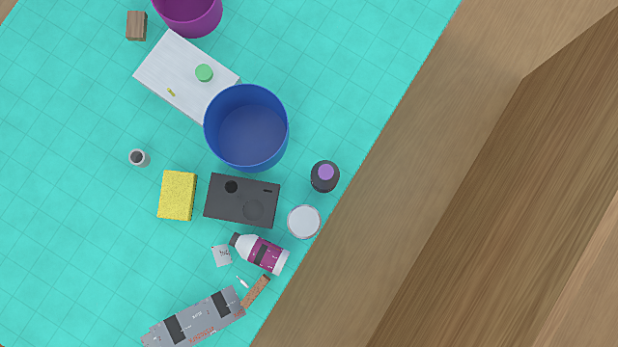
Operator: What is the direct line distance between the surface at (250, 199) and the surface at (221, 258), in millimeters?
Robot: approximately 134 mm
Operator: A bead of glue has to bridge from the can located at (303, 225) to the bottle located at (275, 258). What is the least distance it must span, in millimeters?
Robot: approximately 32 mm
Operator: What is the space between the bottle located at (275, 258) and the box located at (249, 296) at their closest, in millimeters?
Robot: approximately 10 mm
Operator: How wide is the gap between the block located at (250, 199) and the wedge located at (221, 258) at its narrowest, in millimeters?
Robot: approximately 46 mm
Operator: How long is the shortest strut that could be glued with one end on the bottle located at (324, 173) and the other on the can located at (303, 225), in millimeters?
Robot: approximately 40 mm
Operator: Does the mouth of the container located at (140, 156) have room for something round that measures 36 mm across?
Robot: no
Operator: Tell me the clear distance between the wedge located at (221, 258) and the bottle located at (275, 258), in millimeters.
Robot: approximately 13 mm
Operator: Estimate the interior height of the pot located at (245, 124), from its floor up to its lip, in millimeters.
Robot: approximately 133 mm
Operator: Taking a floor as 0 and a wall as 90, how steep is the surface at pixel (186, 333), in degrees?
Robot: approximately 44°
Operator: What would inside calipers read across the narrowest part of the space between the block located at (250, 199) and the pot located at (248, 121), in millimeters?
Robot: approximately 12 mm
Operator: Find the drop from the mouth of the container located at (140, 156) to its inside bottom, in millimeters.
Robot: approximately 35 mm
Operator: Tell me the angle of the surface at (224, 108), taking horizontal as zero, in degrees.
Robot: approximately 87°
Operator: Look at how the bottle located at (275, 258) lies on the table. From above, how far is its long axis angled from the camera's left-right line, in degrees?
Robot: approximately 26°
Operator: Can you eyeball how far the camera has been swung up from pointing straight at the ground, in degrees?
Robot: approximately 7°
